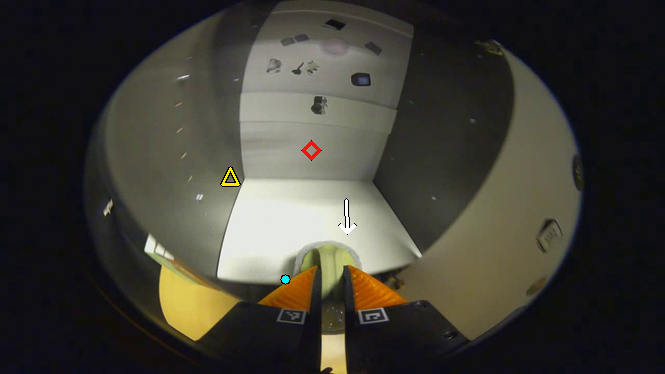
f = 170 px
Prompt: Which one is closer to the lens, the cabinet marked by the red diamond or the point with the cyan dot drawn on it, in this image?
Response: The point with the cyan dot drawn on it

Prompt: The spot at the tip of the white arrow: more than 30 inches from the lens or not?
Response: No

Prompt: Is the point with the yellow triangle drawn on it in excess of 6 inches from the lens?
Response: Yes

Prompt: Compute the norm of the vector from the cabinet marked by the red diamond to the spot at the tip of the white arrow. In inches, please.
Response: ~9.3 inches

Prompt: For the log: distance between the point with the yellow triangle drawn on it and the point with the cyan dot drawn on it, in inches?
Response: ~9.5 inches

